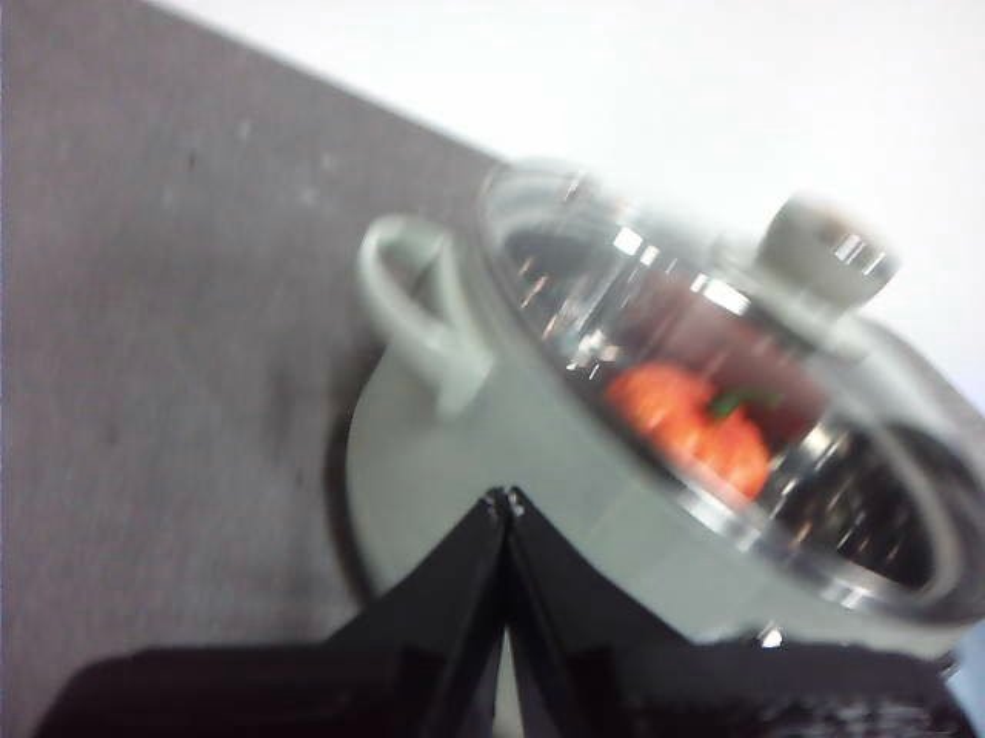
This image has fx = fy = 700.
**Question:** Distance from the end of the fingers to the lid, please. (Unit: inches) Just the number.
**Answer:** 10.1

